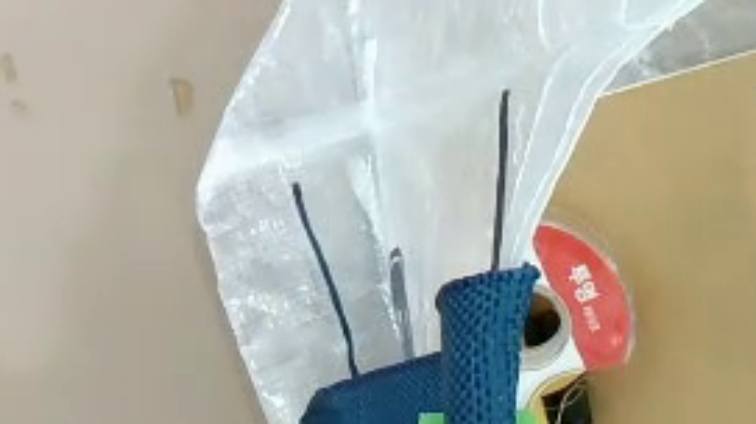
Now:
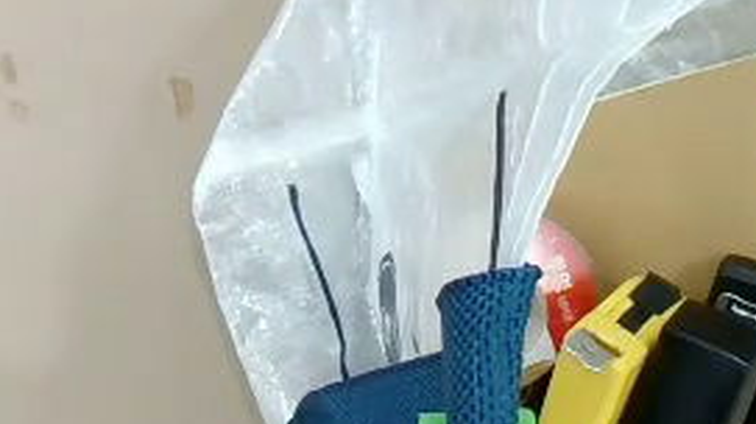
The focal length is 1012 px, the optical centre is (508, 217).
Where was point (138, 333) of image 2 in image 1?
[137, 334]
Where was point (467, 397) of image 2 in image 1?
[465, 398]
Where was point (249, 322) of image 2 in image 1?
[254, 321]
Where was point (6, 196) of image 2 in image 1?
[5, 197]
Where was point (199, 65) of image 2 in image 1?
[198, 65]
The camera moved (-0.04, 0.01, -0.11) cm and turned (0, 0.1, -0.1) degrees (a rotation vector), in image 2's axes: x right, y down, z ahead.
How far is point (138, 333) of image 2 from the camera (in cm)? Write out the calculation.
Same point in image 1: (137, 334)
Lens distortion: too large to triangulate
Estimated depth ≈ 31.9 cm
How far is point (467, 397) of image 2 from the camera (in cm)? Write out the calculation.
Same point in image 1: (465, 398)
Lens distortion: small
Without the rotation = (465, 398) rotated by (0, -0.1, 0.1) degrees = (463, 398)
Parallax in x = 463 - 467 = -4 px, too small to triangulate
Estimated depth ≈ 12.0 cm
